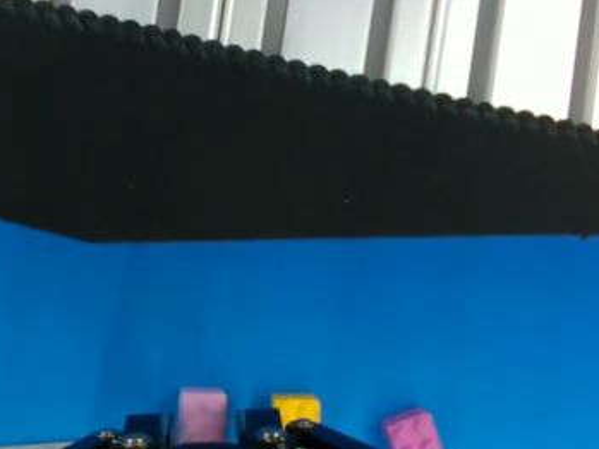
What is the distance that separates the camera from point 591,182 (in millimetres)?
309

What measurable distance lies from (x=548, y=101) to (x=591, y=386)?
109mm

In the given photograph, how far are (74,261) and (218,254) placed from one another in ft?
0.174

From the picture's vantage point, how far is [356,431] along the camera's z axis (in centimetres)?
29.1

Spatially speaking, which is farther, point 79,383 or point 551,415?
point 551,415

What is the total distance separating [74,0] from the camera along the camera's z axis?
0.910 ft

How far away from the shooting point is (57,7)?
276 mm

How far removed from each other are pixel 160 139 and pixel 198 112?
0.057 ft

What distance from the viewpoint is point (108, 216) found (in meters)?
0.279

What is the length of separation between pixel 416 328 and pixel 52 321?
0.135m

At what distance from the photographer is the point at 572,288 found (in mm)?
307

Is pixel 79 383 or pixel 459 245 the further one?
pixel 459 245

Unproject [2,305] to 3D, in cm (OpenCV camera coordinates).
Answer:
(-10.7, 3.0, 27.2)

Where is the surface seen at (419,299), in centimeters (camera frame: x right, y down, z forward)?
(4.5, 2.8, 29.7)

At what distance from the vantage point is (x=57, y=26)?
0.276 m

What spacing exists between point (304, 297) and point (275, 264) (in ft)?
0.053

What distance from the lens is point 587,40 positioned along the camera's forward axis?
0.310 metres

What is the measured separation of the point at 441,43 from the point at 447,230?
70mm

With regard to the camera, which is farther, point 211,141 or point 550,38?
point 550,38

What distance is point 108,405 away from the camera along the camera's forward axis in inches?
10.93

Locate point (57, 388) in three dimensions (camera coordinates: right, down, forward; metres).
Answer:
(-0.088, 0.060, 0.275)
